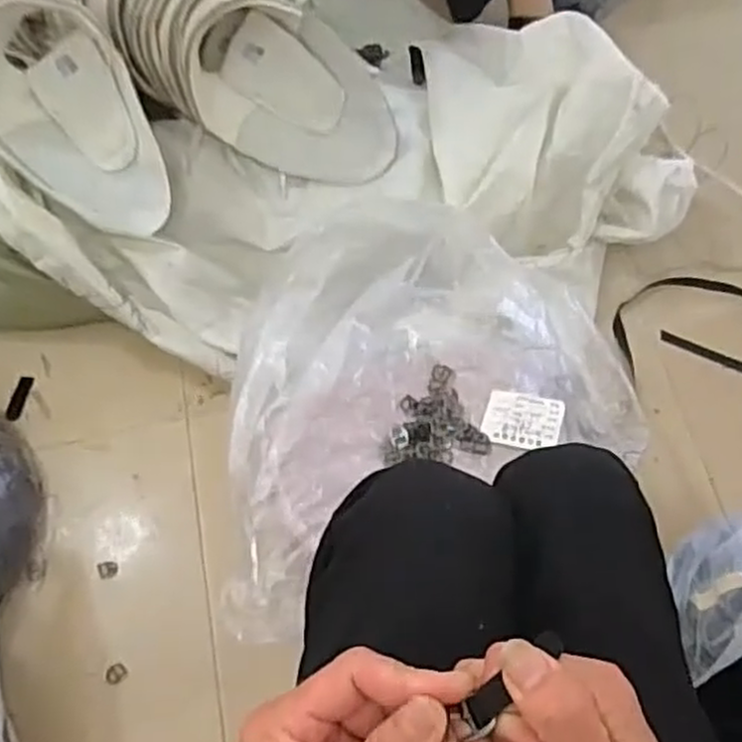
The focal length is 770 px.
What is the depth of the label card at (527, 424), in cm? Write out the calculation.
Endpoints: (483, 414), (562, 429)
Real span: about 7.7 cm
Span in pixels = sqrt((562 - 483)^2 + (429 - 414)^2) = 80 px
Distance from the camera = focal length * real span / span in pixels = 770 * 7.7 / 80 = 74.1 cm
